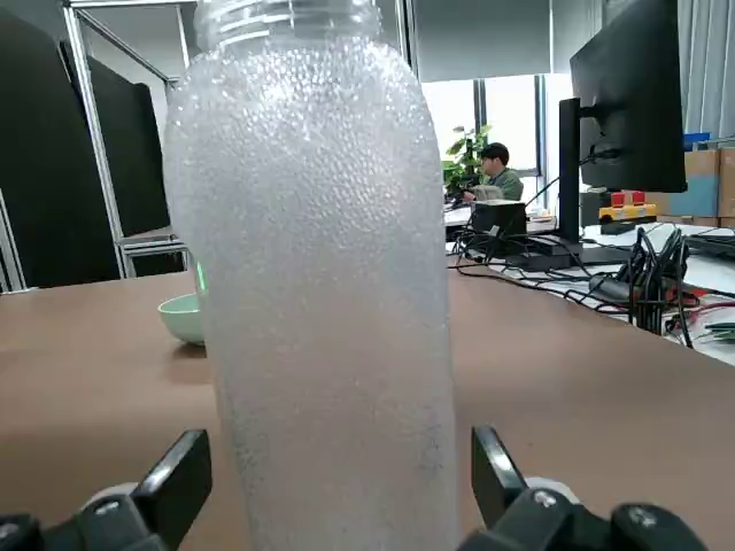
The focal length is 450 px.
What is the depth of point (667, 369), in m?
0.406
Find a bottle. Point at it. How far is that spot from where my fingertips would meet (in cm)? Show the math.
Where the fingertips would meet: pixel (344, 433), depth ≈ 15.6 cm
Bottle: pixel (302, 169), depth ≈ 11.3 cm
Forward = object depth - fingertip depth = 11.3 - 15.6 = -4.3 cm
Right of the fingertips ≈ -0.8 cm
Down from the fingertips ≈ -8.2 cm
Distance = sqrt(forward^2 + right^2 + down^2) = sqrt((-4.3)^2 + (-0.8)^2 + (-8.2)^2) = 9.3 cm
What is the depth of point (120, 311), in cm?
86.3
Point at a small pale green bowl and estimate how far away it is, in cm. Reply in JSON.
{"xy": [179, 321], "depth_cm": 55.7}
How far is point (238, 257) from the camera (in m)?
0.118
